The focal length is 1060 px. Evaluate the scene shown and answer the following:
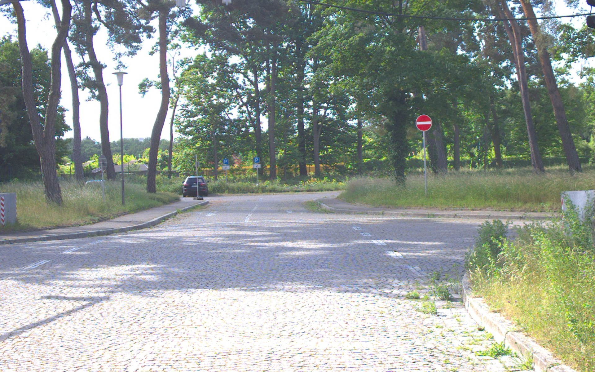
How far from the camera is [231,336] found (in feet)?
32.1

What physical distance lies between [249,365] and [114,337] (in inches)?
83.7

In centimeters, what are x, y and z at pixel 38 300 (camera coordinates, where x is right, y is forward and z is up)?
(-319, 1317, -146)

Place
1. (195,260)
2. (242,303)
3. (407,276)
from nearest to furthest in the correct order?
(242,303) < (407,276) < (195,260)

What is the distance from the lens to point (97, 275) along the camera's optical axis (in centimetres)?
1619

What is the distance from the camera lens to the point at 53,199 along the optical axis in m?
38.2

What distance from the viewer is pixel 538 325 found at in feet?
30.1

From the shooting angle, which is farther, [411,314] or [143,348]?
[411,314]

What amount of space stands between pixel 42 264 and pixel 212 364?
10.7m

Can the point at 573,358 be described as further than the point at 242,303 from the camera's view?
No

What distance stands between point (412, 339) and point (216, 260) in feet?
28.7

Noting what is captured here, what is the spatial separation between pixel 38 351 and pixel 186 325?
1729 millimetres

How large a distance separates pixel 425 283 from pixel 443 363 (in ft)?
17.6

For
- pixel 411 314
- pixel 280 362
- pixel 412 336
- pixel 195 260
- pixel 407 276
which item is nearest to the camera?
pixel 280 362

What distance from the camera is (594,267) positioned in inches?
366

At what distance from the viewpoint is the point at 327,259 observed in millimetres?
17647

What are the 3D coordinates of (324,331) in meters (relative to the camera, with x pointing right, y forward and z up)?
(0.27, 10.01, -1.40)

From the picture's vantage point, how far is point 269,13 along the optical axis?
55.0 metres

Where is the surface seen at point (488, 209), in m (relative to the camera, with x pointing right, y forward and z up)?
(6.34, 34.85, -0.88)

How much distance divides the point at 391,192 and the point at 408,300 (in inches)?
1225

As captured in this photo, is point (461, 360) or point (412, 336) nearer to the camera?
point (461, 360)

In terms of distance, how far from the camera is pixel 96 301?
12882mm

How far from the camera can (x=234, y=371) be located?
8.08 meters
